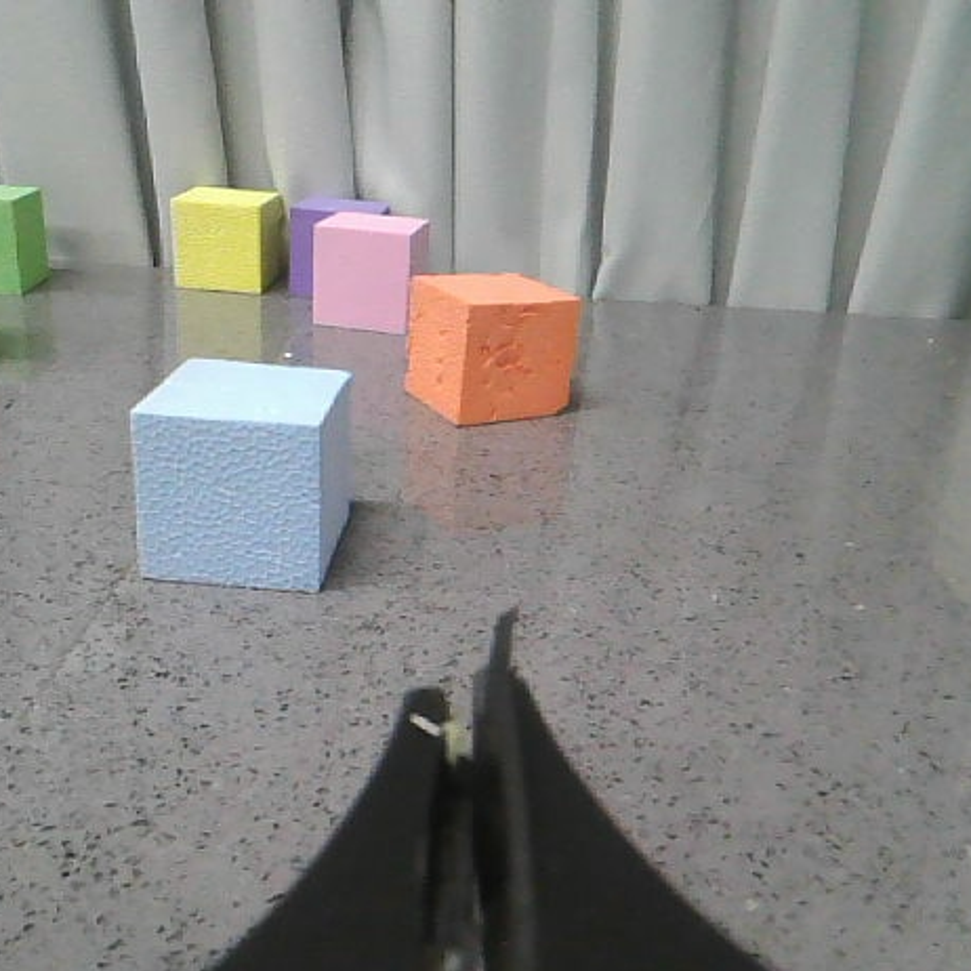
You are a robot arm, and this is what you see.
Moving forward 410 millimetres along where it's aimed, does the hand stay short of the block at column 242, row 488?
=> nope
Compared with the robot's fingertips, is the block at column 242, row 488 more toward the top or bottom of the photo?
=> The block at column 242, row 488 is nearer the top of the photo than the robot's fingertips.
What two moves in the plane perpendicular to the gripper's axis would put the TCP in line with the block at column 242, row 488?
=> It's 2.8 inches to the left and 1.9 inches down.
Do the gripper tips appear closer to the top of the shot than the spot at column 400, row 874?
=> Yep.
